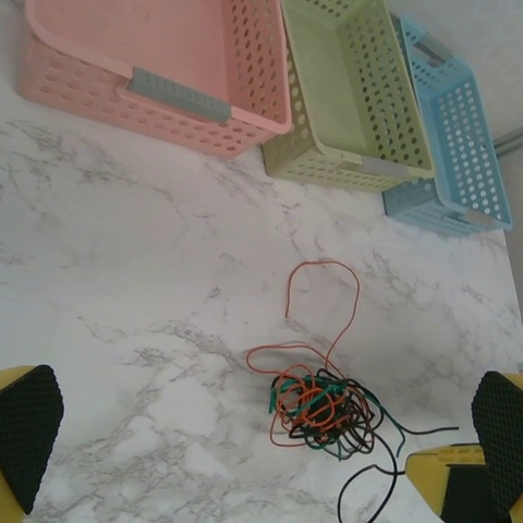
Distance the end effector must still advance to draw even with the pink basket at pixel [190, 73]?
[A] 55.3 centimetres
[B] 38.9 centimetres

[B]

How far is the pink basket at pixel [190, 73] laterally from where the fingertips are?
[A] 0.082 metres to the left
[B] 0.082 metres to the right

[A]

